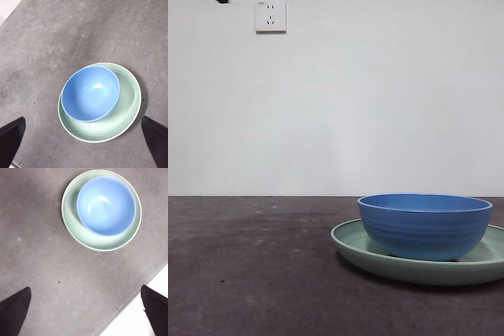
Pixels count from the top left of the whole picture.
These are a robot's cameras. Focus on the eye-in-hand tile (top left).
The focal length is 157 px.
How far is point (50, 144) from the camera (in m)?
0.380
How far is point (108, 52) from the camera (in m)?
0.455
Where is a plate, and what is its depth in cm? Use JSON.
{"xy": [129, 101], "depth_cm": 35.8}
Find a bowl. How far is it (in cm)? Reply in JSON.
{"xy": [90, 93], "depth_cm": 40.6}
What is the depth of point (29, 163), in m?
0.377
